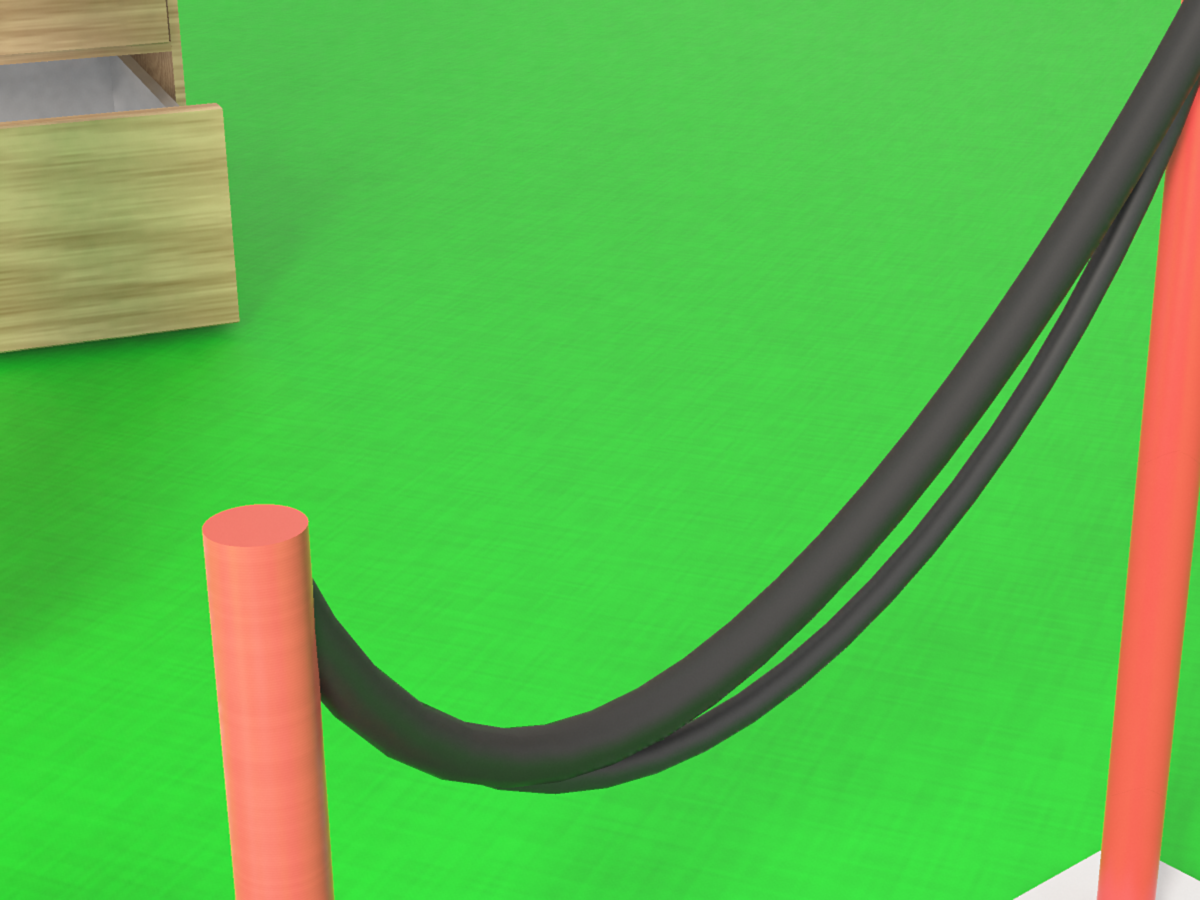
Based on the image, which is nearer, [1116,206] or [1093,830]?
[1116,206]

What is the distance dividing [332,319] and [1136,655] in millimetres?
689

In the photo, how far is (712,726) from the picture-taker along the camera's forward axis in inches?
17.27

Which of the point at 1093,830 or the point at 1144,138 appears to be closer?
the point at 1144,138

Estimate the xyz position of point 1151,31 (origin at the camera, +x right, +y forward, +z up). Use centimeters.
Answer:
(52.3, 194.1, 39.7)

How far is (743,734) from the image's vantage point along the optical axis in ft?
2.345

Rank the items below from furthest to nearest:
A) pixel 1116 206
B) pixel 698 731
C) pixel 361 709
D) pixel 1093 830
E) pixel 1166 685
pixel 1093 830 > pixel 1166 685 > pixel 1116 206 > pixel 698 731 > pixel 361 709

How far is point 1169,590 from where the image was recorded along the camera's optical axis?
53.2cm

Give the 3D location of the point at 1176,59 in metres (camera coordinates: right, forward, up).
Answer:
(0.134, 0.475, 0.091)

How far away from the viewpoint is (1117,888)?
56.8 cm

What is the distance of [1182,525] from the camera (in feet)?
1.724

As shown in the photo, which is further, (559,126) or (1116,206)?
(559,126)

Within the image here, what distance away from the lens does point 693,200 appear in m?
1.384

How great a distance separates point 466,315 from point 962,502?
0.709 meters

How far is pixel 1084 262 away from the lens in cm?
47.0

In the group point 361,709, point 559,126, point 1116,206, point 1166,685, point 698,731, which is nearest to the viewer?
point 361,709

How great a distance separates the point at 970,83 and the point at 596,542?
3.221 ft

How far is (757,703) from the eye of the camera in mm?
445

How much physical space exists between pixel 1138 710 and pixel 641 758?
180 millimetres

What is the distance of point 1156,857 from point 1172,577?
0.087 m

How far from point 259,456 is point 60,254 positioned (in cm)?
19.9

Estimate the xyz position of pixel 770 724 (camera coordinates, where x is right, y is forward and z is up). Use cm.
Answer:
(6.0, 72.1, -9.7)

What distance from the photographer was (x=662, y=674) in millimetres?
431
